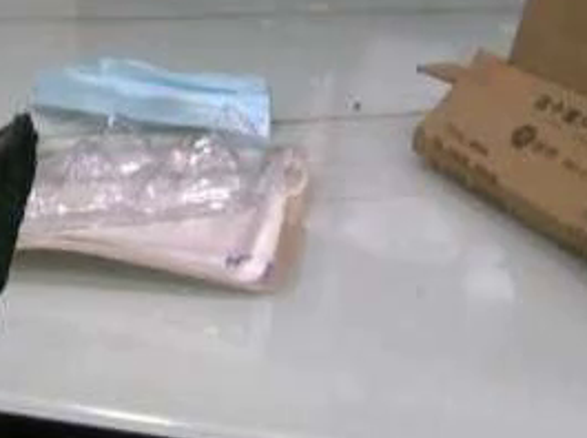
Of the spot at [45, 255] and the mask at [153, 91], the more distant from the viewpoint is the mask at [153, 91].
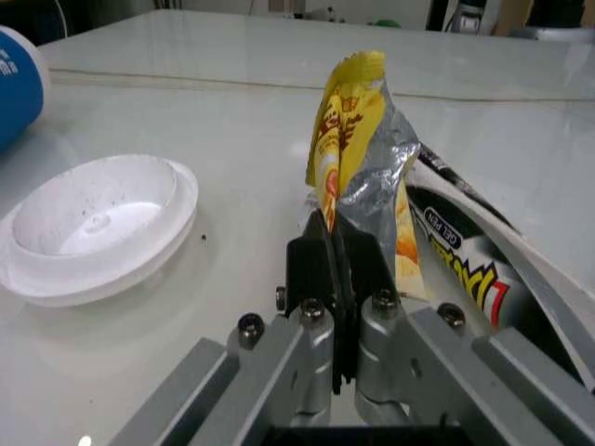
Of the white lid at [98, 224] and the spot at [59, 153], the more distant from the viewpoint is the spot at [59, 153].
